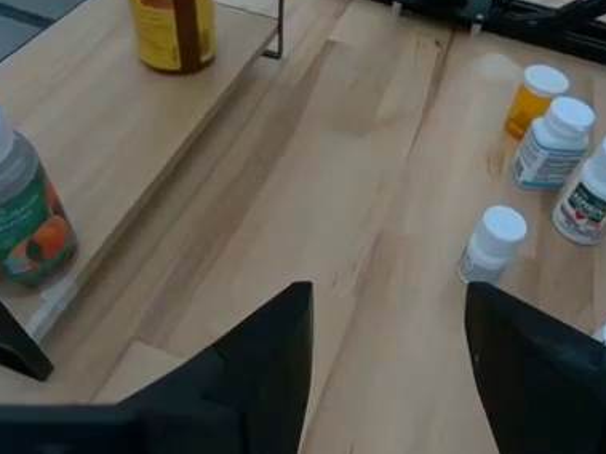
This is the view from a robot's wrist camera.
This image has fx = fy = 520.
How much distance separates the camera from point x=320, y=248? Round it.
0.44 metres

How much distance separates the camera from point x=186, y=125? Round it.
0.45 metres

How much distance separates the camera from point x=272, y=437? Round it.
0.07 metres

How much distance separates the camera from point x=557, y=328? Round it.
0.08 metres

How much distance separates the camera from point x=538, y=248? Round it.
0.45 metres

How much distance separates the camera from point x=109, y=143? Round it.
0.43 metres

